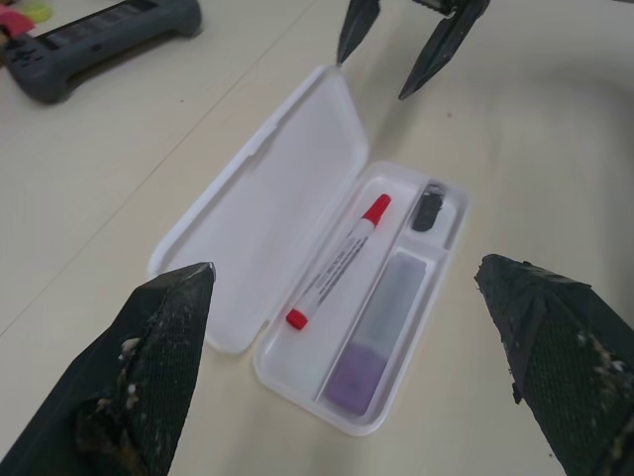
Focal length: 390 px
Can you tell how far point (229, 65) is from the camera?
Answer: 42.6 centimeters, roughly.
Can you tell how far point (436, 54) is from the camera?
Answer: 23.5 centimeters, roughly.
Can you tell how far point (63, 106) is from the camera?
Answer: 39.4 centimeters, roughly.
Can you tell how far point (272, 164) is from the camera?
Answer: 23.2 centimeters, roughly.
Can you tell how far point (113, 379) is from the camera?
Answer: 5.8 centimeters, roughly.
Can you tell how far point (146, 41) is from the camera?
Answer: 45.5 centimeters, roughly.
